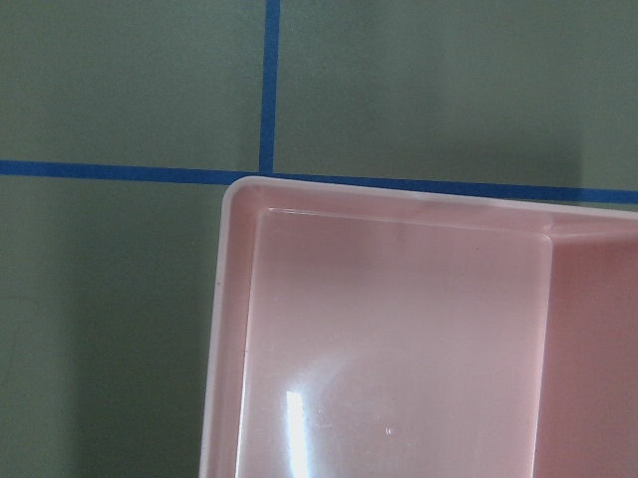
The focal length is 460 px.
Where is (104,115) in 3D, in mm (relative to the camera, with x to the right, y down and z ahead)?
(-151, -86, 323)

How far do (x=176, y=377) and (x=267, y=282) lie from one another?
0.09m

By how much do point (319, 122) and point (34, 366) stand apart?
265mm

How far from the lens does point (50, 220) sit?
0.32m

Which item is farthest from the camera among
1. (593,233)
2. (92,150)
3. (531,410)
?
(531,410)

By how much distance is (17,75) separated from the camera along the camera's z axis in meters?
0.32

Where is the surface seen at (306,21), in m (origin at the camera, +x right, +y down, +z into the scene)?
(-0.010, -0.156, 0.332)

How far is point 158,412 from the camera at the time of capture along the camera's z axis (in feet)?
1.08

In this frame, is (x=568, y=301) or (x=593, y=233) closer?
(x=593, y=233)

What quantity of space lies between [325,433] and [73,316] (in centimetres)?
19.8

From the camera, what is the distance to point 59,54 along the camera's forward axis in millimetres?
320

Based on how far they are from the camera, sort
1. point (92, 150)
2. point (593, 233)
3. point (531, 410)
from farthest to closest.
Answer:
1. point (531, 410)
2. point (92, 150)
3. point (593, 233)

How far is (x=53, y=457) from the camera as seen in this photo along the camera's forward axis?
323 millimetres

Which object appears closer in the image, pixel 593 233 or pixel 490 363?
pixel 593 233

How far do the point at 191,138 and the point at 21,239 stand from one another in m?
0.14

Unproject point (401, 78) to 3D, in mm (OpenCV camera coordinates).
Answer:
(59, -117, 338)

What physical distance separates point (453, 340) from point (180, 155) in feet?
0.78

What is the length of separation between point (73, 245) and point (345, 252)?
192 millimetres

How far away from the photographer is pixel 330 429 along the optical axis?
33.5 centimetres

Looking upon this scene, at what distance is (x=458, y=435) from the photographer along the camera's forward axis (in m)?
0.34

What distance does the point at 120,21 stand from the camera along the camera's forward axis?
1.060 ft

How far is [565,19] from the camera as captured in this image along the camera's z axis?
0.35 m
